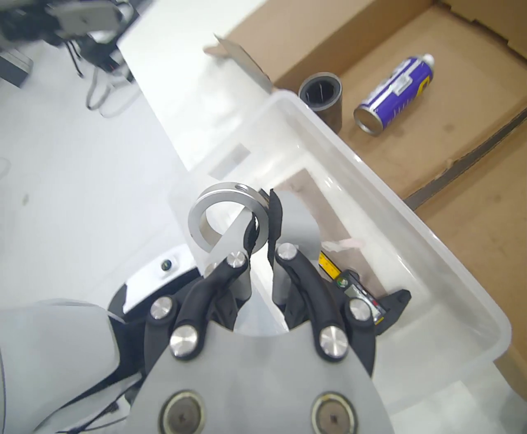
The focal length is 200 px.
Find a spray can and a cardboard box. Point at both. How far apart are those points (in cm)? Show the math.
Spray can: at (412, 76), depth ≈ 21.7 cm
Cardboard box: at (478, 216), depth ≈ 20.5 cm
Gap in the image plane ≈ 17.6 cm
Depth gap = 21.7 − 20.5 = 1.2 cm
Straight-line distance = √(gap in the image plane² + depth gap²) = √(17.6² + 1.2²) = 17.6 cm
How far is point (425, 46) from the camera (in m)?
0.259
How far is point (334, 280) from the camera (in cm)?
23.6
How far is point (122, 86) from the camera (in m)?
1.876
